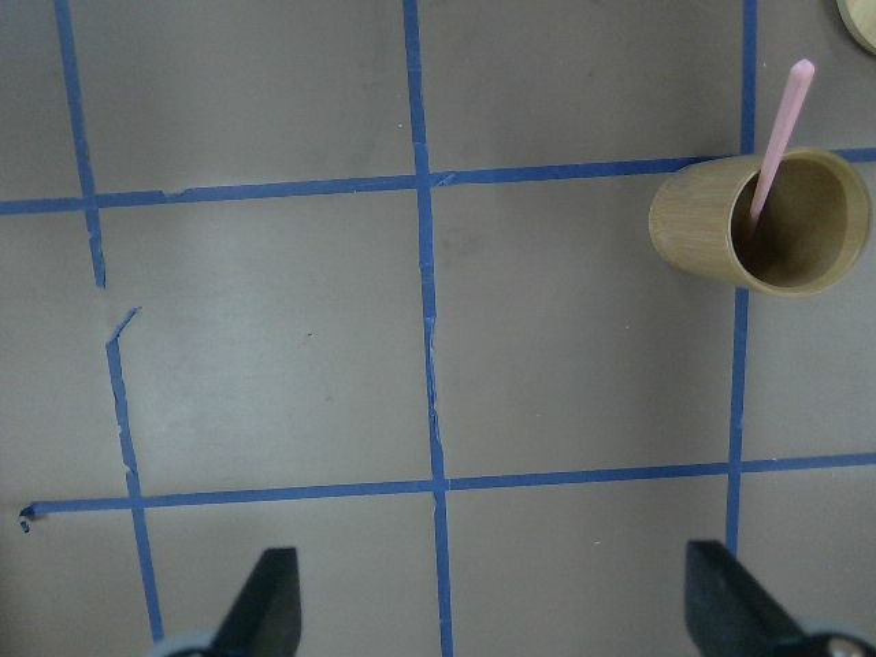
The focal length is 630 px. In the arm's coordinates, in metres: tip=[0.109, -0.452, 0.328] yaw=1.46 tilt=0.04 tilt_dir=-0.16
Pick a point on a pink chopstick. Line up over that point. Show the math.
Pink chopstick: pixel (801, 74)
Going straight down, the gripper lands at: (458, 345)
Gap right in the picture ≈ 0.135 m
Gap up in the picture ≈ 0.146 m
Picture right, in the arm's axes = (cos(yaw), sin(yaw)) = (cos(1.46), sin(1.46)) = (0.111, 0.994)
Picture up, in the arm's axes = (-sin(yaw), cos(yaw)) = (-0.994, 0.111)
Move = gap right × picture right + gap up × picture up = 0.135 × (0.111, 0.994) + 0.146 × (-0.994, 0.111) = (-0.130, 0.150) m
Target = tip + move = (0.109, -0.452) + (-0.130, 0.150) = (-0.021, -0.302) m
Length of the move = √((-0.130)² + 0.150²) = 0.198 m
Lined up before moving (within 0.02 m)? 0.198 ≥ 0.02, so no
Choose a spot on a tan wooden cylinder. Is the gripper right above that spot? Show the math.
Tan wooden cylinder: pixel (808, 242)
Going straight down, the gripper lands at: (458, 345)
Gap right in the picture ≈ 0.221 m
Gap up in the picture ≈ 0.077 m
Picture right, in the arm's axes = (cos(yaw), sin(yaw)) = (cos(1.46), sin(1.46)) = (0.111, 0.994)
Picture up, in the arm's axes = (-sin(yaw), cos(yaw)) = (-0.994, 0.111)
Move = gap right × picture right + gap up × picture up = 0.221 × (0.111, 0.994) + 0.077 × (-0.994, 0.111) = (-0.052, 0.228) m
Target = tip + move = (0.109, -0.452) + (-0.052, 0.228) = (0.057, -0.224) m
Length of the move = √((-0.052)² + 0.228²) = 0.234 m
Lined up (within 0.02 m)? 0.234 ≥ 0.02, so no
